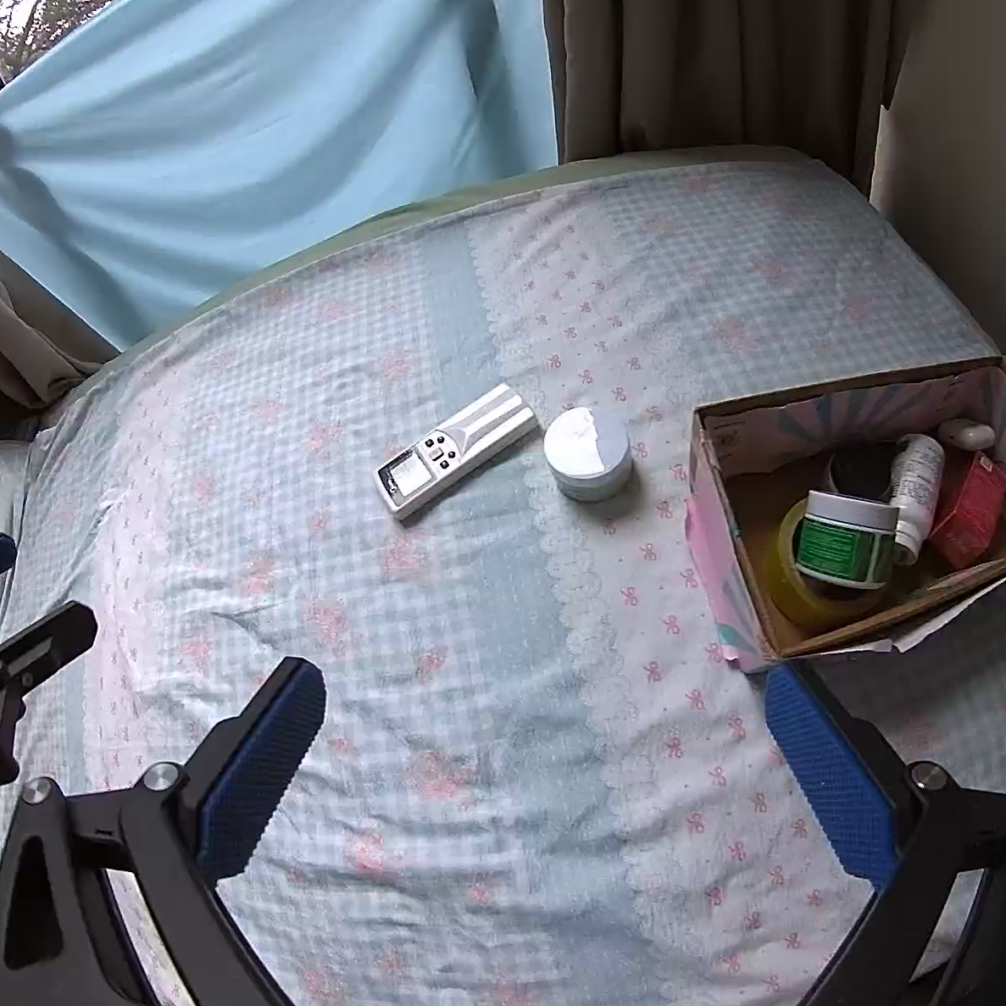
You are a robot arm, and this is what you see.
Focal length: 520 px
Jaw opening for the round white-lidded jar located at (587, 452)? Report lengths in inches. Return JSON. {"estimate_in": 2.7}
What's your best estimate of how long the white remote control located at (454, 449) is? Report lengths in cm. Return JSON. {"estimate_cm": 15.5}
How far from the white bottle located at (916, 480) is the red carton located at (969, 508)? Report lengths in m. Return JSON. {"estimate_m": 0.052}
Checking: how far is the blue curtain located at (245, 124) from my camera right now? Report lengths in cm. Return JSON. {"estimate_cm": 61.5}
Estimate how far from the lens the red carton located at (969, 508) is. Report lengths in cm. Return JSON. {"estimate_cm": 30.2}
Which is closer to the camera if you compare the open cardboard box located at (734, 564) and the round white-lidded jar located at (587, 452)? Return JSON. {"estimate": "open cardboard box"}
